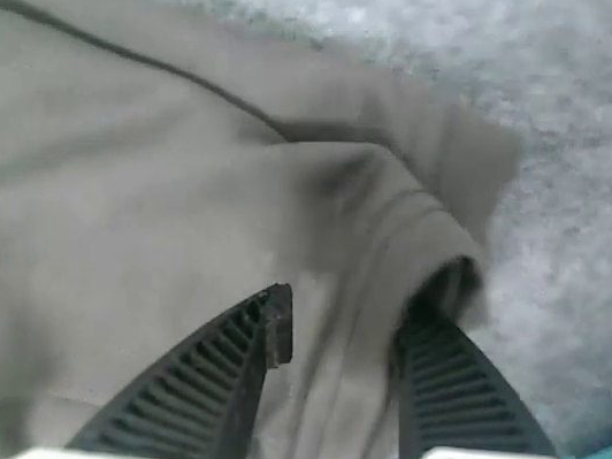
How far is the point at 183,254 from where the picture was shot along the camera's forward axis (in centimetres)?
14.6

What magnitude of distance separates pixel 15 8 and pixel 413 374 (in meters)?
0.126

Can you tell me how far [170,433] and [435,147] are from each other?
93mm

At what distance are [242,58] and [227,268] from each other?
0.057 m

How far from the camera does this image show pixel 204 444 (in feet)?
0.272

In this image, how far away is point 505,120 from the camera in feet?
0.457

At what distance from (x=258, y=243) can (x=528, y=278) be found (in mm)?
82

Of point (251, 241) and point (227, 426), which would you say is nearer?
point (227, 426)

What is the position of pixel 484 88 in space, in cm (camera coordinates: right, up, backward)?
(4.8, 3.8, -13.7)

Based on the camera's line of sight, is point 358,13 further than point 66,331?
No

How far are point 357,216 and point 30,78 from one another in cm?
8.9

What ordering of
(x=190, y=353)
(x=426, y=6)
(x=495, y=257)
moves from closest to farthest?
(x=190, y=353), (x=426, y=6), (x=495, y=257)

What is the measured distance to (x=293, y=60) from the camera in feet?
0.429

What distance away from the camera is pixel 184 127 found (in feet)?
0.436

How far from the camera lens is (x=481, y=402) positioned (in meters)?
0.091

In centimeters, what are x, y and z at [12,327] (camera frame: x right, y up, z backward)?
(-8.6, -2.9, -15.7)

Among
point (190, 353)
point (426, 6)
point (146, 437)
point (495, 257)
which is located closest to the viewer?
point (146, 437)

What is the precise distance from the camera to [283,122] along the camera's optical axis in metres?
0.134

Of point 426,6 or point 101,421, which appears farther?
point 426,6

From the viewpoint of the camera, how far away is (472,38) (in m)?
0.133

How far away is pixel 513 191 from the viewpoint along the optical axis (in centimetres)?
14.6

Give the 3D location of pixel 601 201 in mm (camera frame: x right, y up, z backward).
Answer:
(85, 8, -146)

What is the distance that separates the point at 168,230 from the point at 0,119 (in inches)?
1.95
